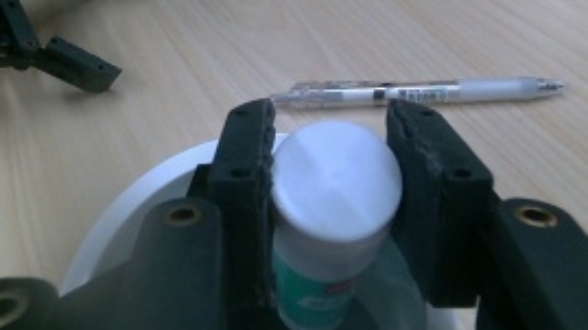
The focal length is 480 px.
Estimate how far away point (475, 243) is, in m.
0.074
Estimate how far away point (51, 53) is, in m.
0.246
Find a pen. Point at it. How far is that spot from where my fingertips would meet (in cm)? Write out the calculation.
Where the fingertips would meet: pixel (325, 138), depth: about 11.2 cm
Pen: pixel (331, 95), depth: about 24.7 cm
Forward = object depth - fingertip depth = 24.7 - 11.2 = 13.5 cm
Right of the fingertips: about 1.4 cm
Down from the fingertips: about -1.5 cm
Distance = sqrt(forward^2 + right^2 + down^2) = sqrt(13.5^2 + 1.4^2 + (-1.5)^2) = 13.7 cm
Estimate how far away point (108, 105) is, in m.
0.270
